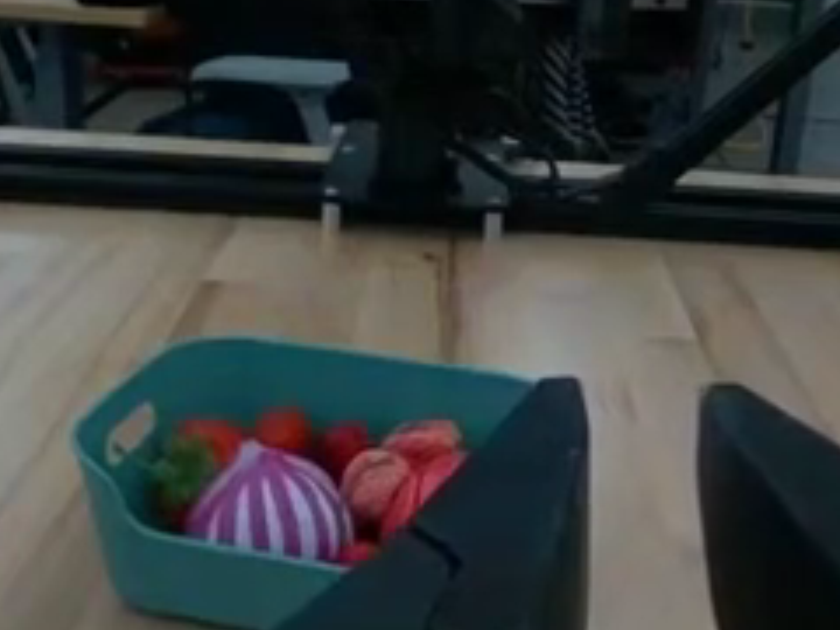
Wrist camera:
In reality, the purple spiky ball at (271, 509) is 0.05 meters wide.
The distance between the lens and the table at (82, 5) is 2.05 meters.
